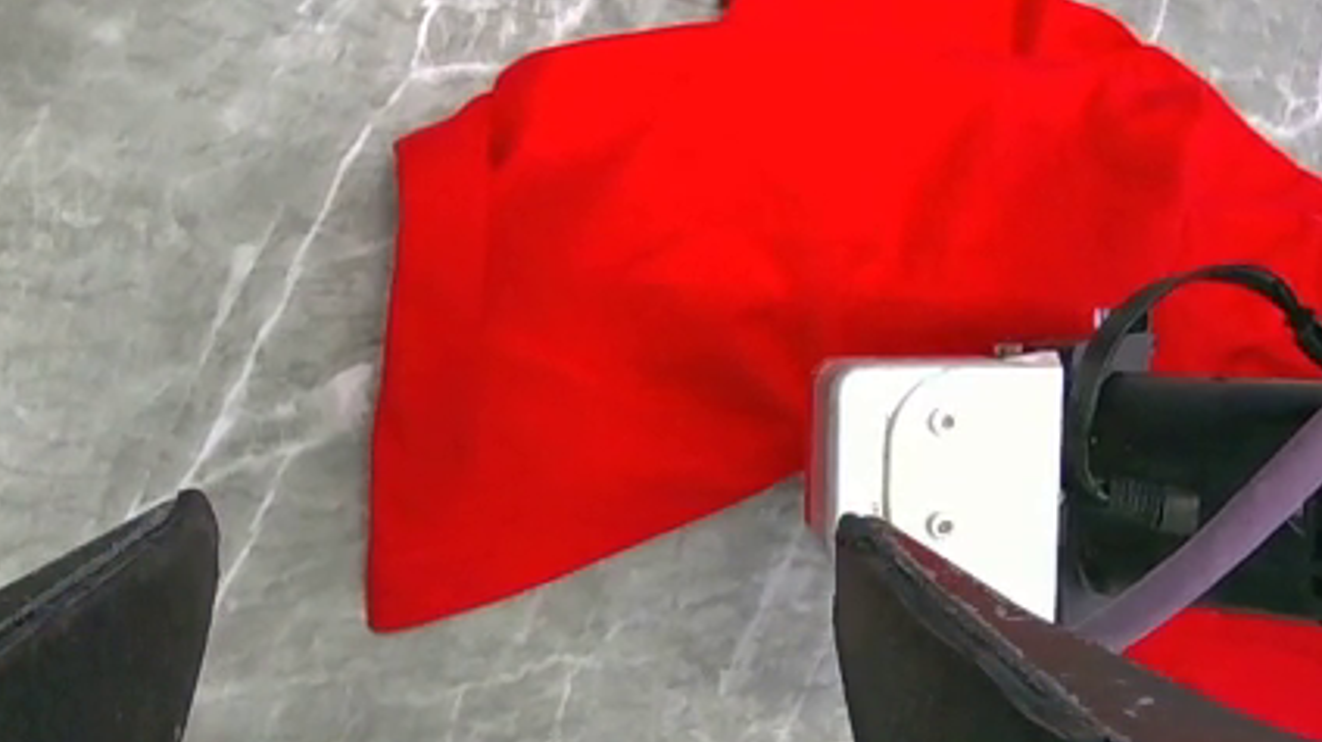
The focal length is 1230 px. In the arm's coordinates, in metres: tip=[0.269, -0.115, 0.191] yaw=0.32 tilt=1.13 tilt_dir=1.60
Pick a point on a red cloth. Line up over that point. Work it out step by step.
Red cloth: pixel (908, 151)
Spot straight below the gripper: (169, 563)
Offset right in the picture ≈ 0.242 m
Offset up in the picture ≈ 0.151 m
Picture right, in the arm's axes = (cos(yaw), sin(yaw)) = (cos(0.32), sin(0.32)) = (0.949, 0.315)
Picture up, in the arm's axes = (-sin(yaw), cos(yaw)) = (-0.315, 0.949)
Move = offset right × picture right + offset up × picture up = 0.242 × (0.949, 0.315) + 0.151 × (-0.315, 0.949) = (0.182, 0.220) m
Target = tip + move = (0.269, -0.115) + (0.182, 0.220) = (0.451, 0.105) m
Distance to move = √(0.182² + 0.220²) = 0.286 m
Already lined up (within 0.02 m)? 0.286 ≥ 0.02, so no
